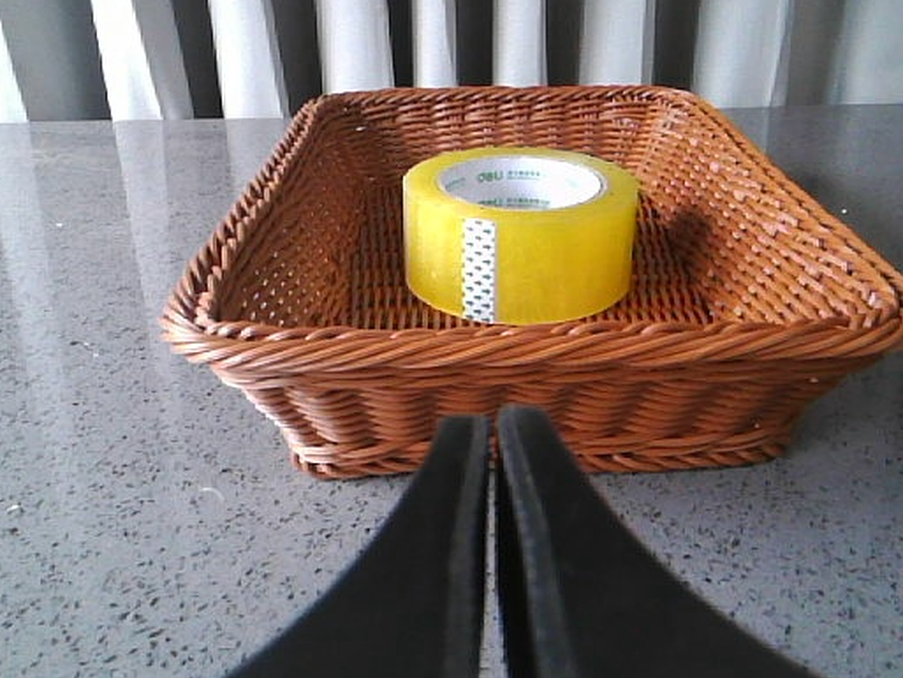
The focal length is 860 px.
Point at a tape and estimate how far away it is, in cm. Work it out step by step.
Position in the image: (520, 238)
Edges: (403, 236), (634, 236)
Size in pixels = 634 - 403 = 231 px
True size ~ 10.7 cm
Distance from the camera = focal length * true size / size in pixels = 860 * 10.7 / 231 = 39.8 cm
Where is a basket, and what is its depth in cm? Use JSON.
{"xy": [544, 368], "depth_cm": 26.0}
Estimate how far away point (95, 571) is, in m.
0.266
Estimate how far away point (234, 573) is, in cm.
26.6
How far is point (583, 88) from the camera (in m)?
0.565
